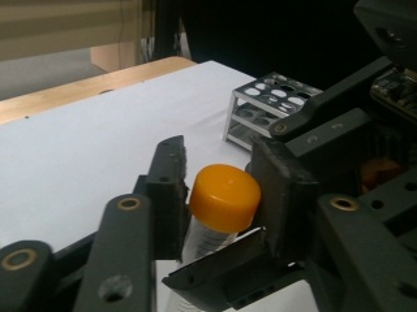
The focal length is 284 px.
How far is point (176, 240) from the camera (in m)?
0.081
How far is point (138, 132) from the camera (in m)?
0.375
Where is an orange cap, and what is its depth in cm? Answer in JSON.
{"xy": [224, 196], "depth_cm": 8.7}
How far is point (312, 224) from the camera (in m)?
0.071
